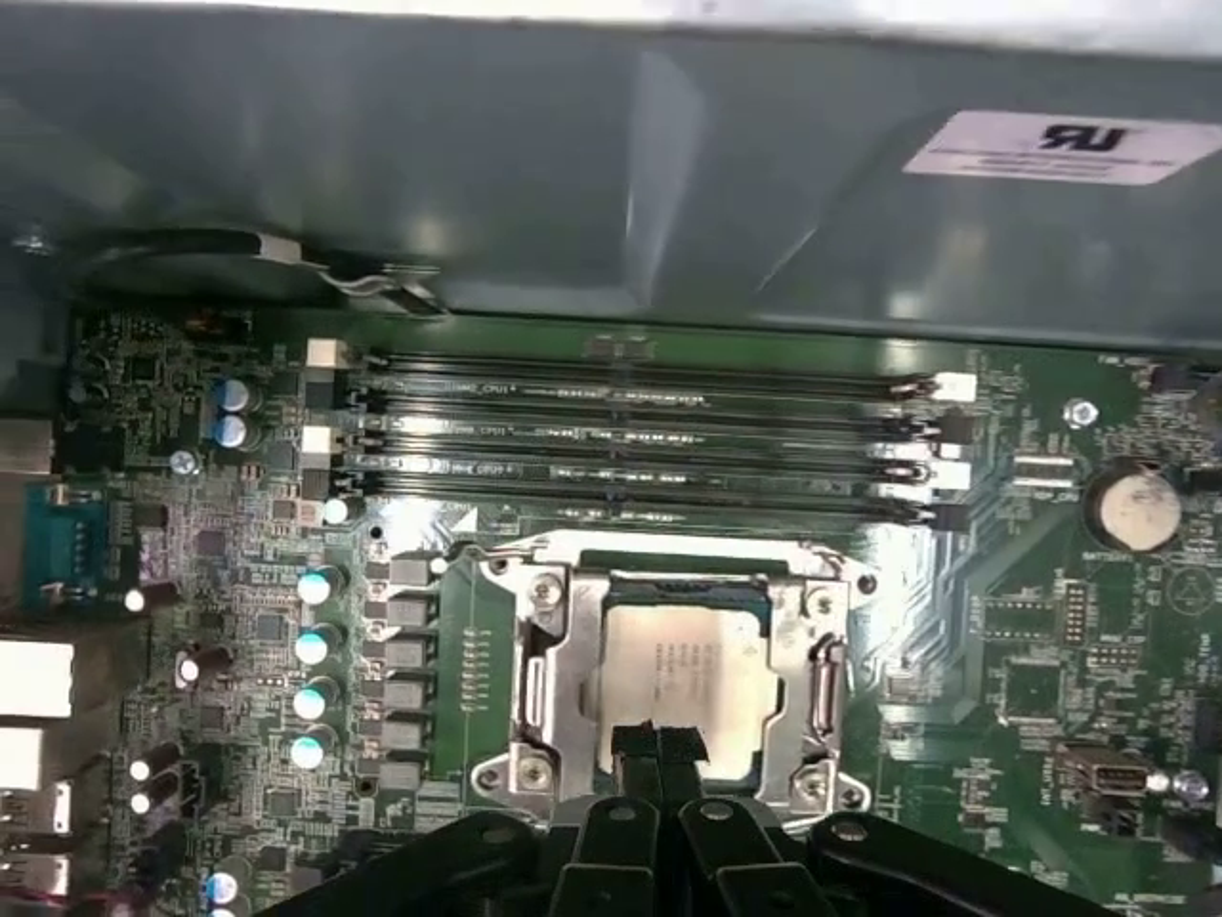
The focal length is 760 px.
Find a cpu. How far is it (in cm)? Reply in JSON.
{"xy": [688, 669], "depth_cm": 18.9}
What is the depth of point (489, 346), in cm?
19.4
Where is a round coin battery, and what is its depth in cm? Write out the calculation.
Position in the image: (1140, 505)
Edge pixels: (1097, 473), (1168, 544)
Apparent size = sqrt((1168 - 1097)^2 + (544 - 473)^2) = 100 px
Actual size: about 2.4 cm
Distance from the camera = focal length * actual size / apparent size = 760 * 2.4 / 100 = 18.2 cm
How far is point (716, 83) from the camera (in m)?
0.076
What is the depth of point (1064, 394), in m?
0.195
